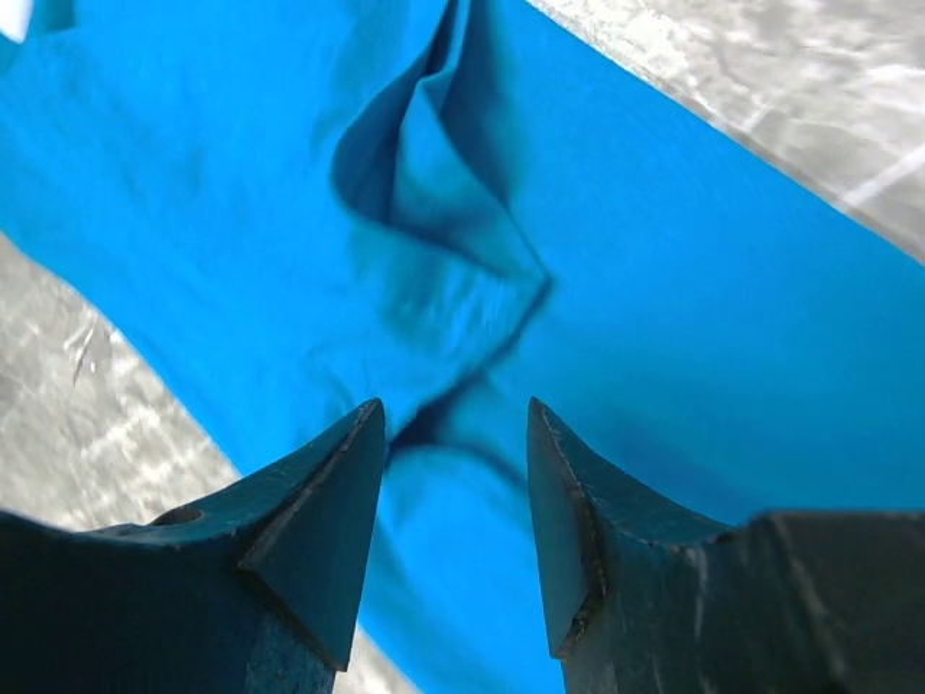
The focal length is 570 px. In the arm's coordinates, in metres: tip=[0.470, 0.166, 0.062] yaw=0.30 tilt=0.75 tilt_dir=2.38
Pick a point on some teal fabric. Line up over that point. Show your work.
Teal fabric: at (518, 271)
Spot straight below the gripper: (512, 373)
Offset right in the image ≈ 0.001 m
Offset up in the image ≈ 0.034 m
Image right, in the arm's axes = (cos(yaw), sin(yaw)) = (cos(0.30), sin(0.30)) = (0.955, 0.296)
Image up, in the arm's axes = (-sin(yaw), cos(yaw)) = (-0.296, 0.955)
Move = offset right * image right + offset up * image up = 0.001 * (0.955, 0.296) + 0.034 * (-0.296, 0.955) = (-0.009, 0.033) m
Goal = tip + move = (0.470, 0.166) + (-0.009, 0.033) = (0.461, 0.199) m
Length of the move = sqrt((-0.009)^2 + 0.033^2) = 0.034 m
Already lined up (within 0.02 m)? 0.034 >= 0.02, so no
